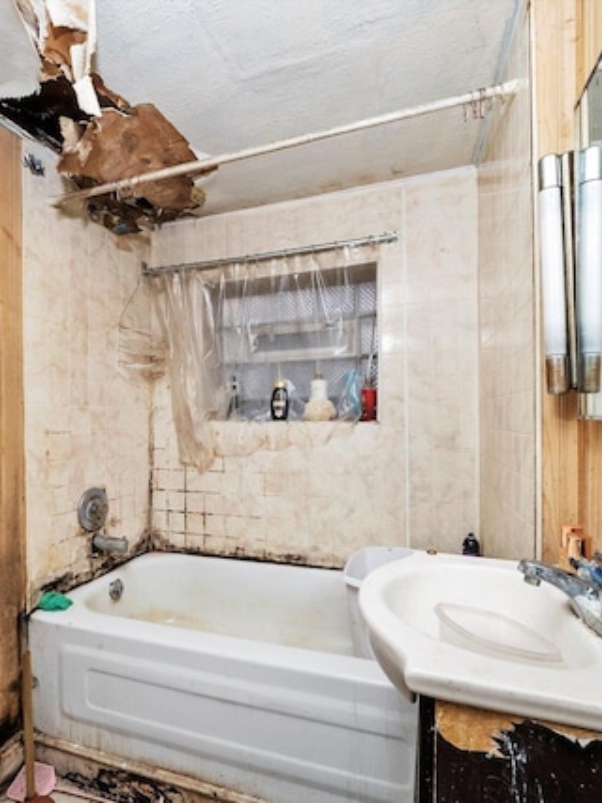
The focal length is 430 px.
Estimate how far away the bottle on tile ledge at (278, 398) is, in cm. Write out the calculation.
Edge pixels: (279, 380), (279, 421)
Physical size ≈ 20.6 cm
Apparent size = 421 - 380 = 41 px
Depth = focal length × physical size / apparent size = 430 × 20.6 / 41 = 216.0 cm
